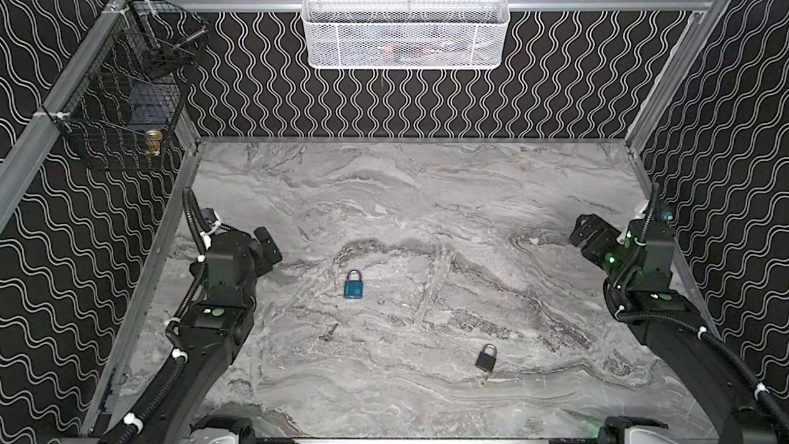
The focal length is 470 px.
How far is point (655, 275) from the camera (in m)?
0.66
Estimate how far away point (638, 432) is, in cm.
63.8
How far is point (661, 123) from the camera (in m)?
1.15
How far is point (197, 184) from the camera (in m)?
1.15
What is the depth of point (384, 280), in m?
0.97
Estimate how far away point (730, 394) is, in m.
0.47
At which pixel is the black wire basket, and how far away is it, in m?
(136, 72), 1.012 m
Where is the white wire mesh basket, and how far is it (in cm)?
(463, 34), 95.9 cm
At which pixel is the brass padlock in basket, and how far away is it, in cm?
(153, 136), 82.5 cm
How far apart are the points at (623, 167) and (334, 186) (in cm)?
72.5
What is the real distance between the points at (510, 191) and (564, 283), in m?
0.26
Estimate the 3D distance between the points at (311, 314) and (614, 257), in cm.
56.6
